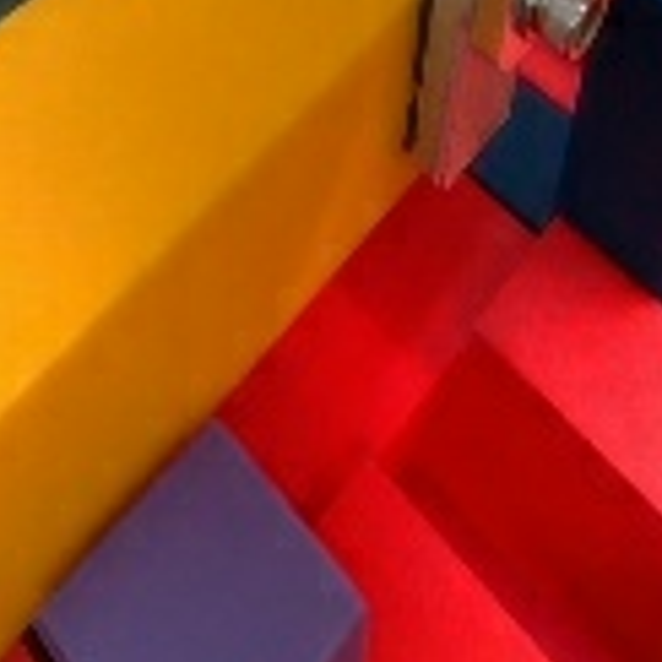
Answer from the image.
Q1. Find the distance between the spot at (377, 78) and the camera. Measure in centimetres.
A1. About 11.5 centimetres.

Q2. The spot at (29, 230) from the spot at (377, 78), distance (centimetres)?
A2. They're about 4.9 centimetres apart.

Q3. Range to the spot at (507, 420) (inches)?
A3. It's roughly 7.8 inches from the lens.

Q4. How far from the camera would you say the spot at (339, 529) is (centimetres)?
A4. The depth is 17.3 centimetres.

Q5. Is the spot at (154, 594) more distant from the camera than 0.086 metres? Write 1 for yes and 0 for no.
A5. 1

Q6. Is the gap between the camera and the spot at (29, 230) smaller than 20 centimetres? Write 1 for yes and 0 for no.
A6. 1

